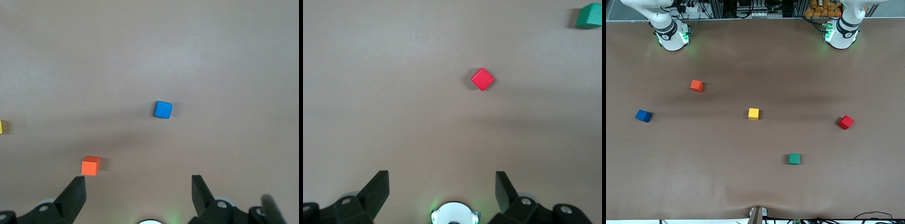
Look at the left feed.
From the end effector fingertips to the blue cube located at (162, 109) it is 17.5 inches.
